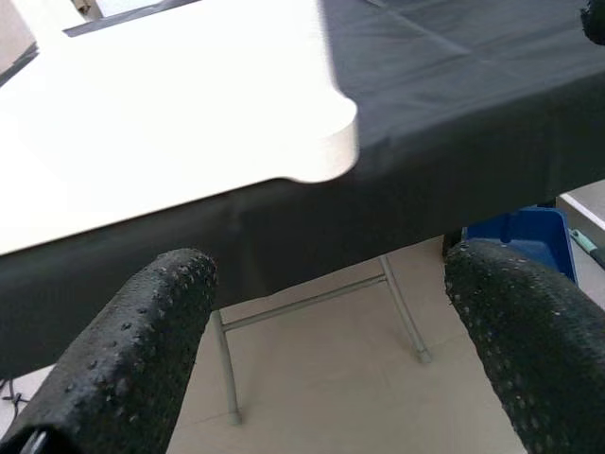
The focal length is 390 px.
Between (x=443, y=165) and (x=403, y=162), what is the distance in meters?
0.03

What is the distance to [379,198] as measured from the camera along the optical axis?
260 millimetres

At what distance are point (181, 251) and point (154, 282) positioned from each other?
0.061ft

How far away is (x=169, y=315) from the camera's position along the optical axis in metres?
0.07

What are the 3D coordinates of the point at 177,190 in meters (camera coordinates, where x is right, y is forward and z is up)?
(-0.083, 0.249, 0.023)

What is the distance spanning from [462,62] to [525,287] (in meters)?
0.33

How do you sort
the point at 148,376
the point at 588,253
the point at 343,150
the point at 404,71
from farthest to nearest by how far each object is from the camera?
the point at 588,253, the point at 404,71, the point at 343,150, the point at 148,376

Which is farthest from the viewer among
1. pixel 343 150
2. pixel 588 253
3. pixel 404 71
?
pixel 588 253

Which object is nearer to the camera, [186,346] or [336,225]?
[186,346]

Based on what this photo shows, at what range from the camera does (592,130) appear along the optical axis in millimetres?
271

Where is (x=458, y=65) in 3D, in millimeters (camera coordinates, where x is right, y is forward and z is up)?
(137, 339, 143)

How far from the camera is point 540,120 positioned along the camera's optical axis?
0.27 m

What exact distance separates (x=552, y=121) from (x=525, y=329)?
0.836ft

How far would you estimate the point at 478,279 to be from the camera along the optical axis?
0.09 m

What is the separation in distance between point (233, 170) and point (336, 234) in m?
0.08

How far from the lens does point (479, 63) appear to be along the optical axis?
0.33 m

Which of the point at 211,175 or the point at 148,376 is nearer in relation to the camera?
the point at 148,376

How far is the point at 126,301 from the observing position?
0.07 m

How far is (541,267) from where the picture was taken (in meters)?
0.08

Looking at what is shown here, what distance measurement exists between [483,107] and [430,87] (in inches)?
2.16

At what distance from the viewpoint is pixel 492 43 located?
0.36m

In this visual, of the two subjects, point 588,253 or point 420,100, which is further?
point 588,253

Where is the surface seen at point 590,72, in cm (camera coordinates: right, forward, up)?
(20.9, 27.9, 11.3)
